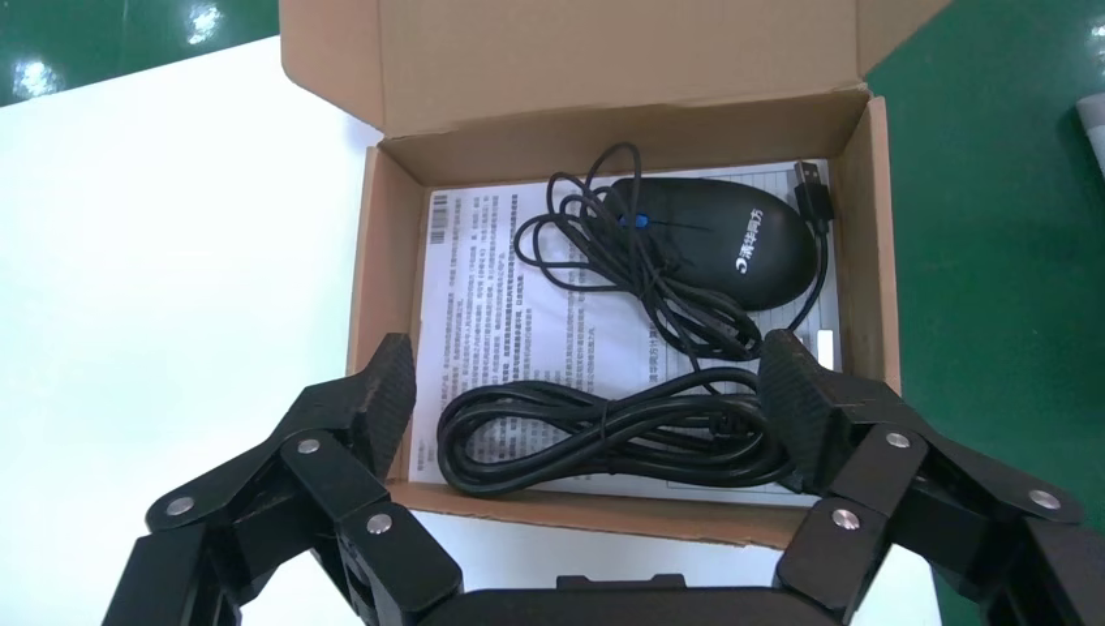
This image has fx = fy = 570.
From the viewpoint of someone looking back toward the camera, is the black mouse on their right or left?
Left.

If a hand at the photo's centre reaches for the black mouse, does it go right or left?
Right.

